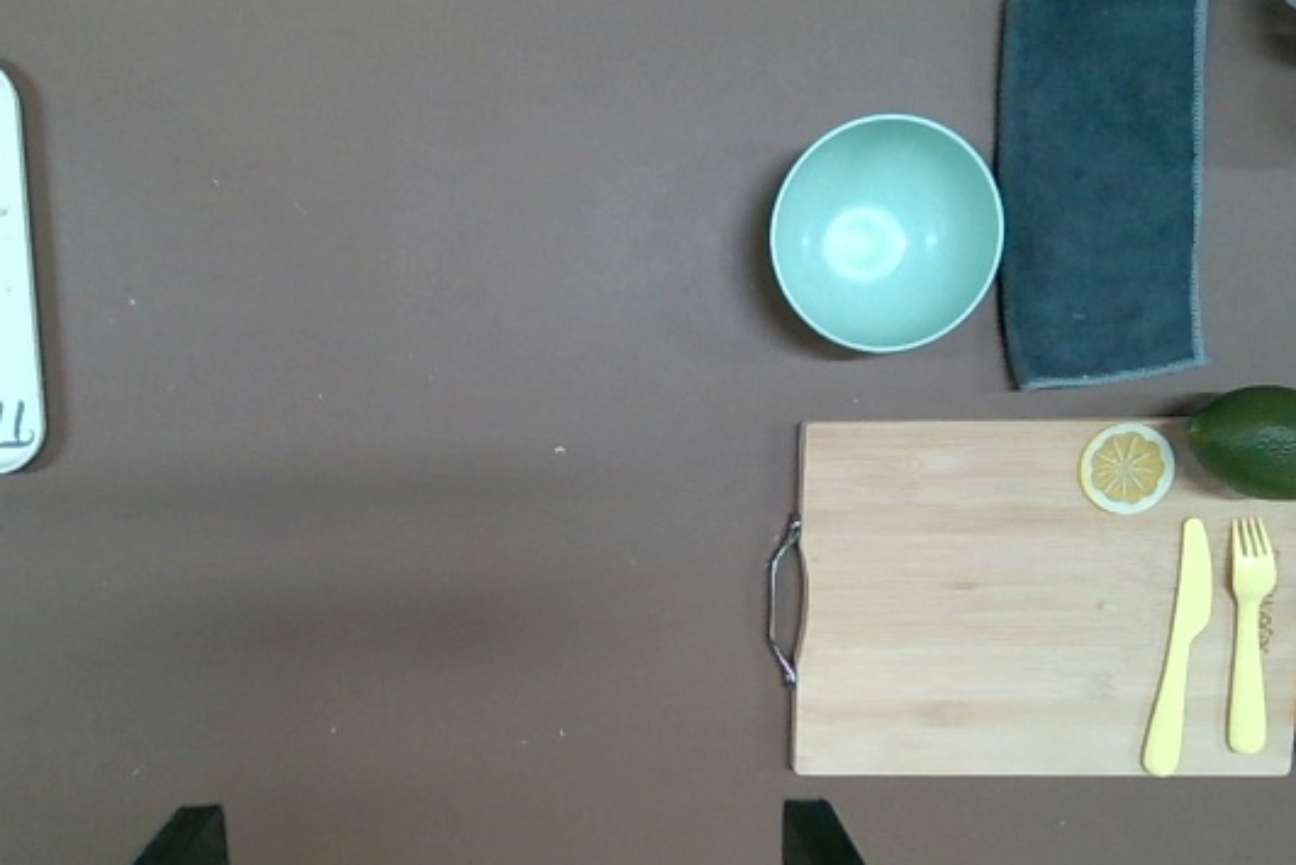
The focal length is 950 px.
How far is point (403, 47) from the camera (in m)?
0.579
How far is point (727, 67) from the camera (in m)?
0.576
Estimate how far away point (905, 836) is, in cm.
64.2
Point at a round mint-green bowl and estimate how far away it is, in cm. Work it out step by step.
Location: (887, 220)
Edge pixels: (886, 115), (886, 352)
Apparent size = 352 - 115 = 237 px
Actual size ≈ 13.5 cm
Depth = focal length · actual size / apparent size = 950 · 13.5 / 237 = 54.1 cm
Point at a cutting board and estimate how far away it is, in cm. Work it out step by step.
Location: (985, 629)
Edge pixels: (1054, 422), (1054, 773)
Apparent size = 773 - 422 = 351 px
Actual size ≈ 23.5 cm
Depth = focal length · actual size / apparent size = 950 · 23.5 / 351 = 63.6 cm
